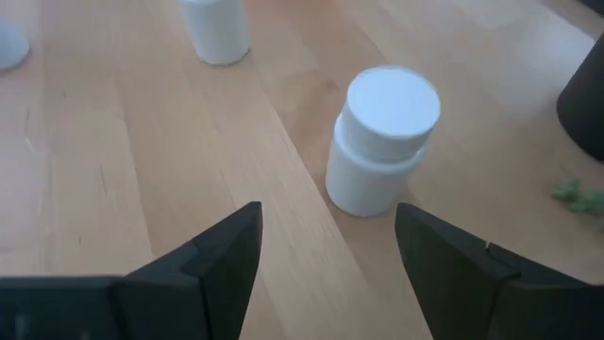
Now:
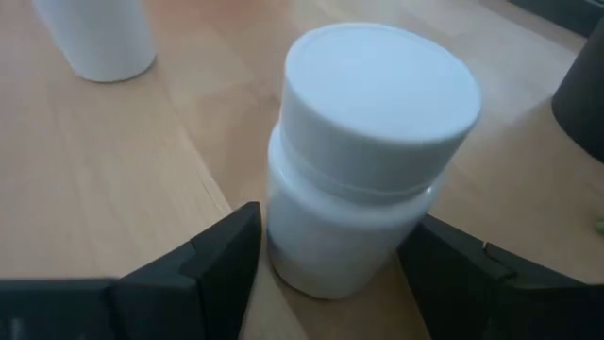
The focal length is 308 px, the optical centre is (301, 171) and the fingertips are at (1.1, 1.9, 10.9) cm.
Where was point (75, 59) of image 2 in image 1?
[200, 48]
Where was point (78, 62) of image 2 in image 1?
[202, 50]
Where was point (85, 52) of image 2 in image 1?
[208, 46]
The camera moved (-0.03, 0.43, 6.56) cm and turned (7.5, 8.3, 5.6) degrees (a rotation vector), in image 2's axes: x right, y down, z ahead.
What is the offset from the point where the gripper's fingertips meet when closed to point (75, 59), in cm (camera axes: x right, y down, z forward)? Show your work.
Same point in image 1: (200, 48)
Lens distortion: small
Corrected for the turn = (200, 48) rotated by (-7.5, -8.3, -5.6) degrees = (143, 99)
Disparity in x = 143 - 75 = 68 px
Pixels from centre = 143 - 301 = -158 px
Depth = (focal length * move right - pixels from centre * move ahead) / disparity = (308 * (-0.03) - (-158) * 6.56) / 68 = (-9.24 - (-1036.48)) / 68 = 1027.24 / 68 = 15.1 cm
Right of the camera = (x - centre x) * depth / focal length = (75 - 301) * 15.1 / 308 = -11.1 cm
Down from the camera = (y - centre y) * depth / focal length = (59 - 171) * 15.1 / 308 = -5.5 cm
Offset = (right, down, depth) - fingertips = (-11.1, -5.5, 15.1) - (1.1, 1.9, 10.9) = (-12.2, -7.4, 4.2) cm
Between the fingers? no
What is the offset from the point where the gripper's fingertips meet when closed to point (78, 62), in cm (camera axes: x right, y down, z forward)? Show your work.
Same point in image 1: (202, 50)
Lens distortion: small
Corrected for the turn = (202, 50) rotated by (-7.5, -8.3, -5.6) degrees = (145, 101)
Disparity in x = 145 - 78 = 67 px
Pixels from centre = 145 - 301 = -156 px
Depth = (focal length * move right - pixels from centre * move ahead) / disparity = (308 * (-0.03) - (-156) * 6.56) / 67 = (-9.24 - (-1023.36)) / 67 = 1014.12 / 67 = 15.1 cm
Right of the camera ≈ -11.1 cm
Down from the camera ≈ -5.4 cm
Offset = (right, down, depth) - fingertips = (-11.1, -5.4, 15.1) - (1.1, 1.9, 10.9) = (-12.2, -7.3, 4.2) cm
Between the fingers? no
